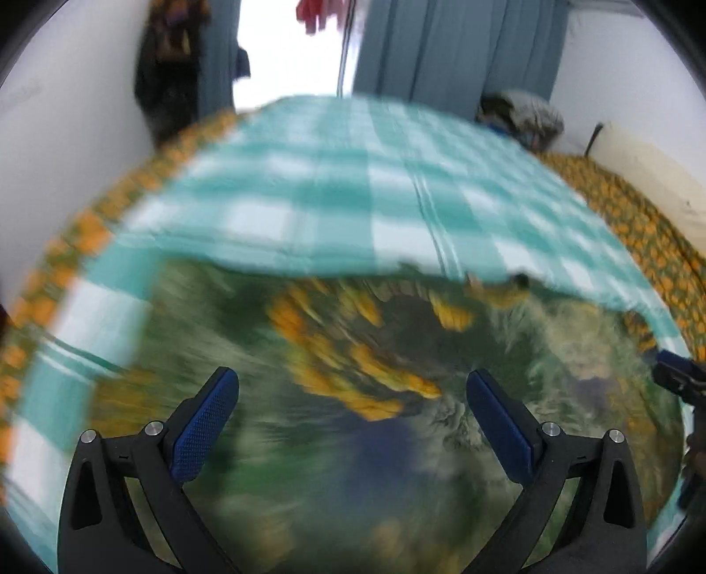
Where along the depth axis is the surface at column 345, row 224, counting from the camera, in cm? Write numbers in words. Thirty-one centimetres.
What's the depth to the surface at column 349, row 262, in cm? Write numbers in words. Twenty-seven centimetres.
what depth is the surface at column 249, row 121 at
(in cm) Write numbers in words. Sixty centimetres.
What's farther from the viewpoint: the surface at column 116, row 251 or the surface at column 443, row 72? The surface at column 443, row 72.
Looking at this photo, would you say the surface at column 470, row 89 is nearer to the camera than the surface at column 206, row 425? No.
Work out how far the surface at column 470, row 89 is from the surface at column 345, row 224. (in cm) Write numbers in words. Two hundred two centimetres.
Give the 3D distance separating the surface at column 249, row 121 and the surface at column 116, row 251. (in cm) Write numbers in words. Fifty-six centimetres.
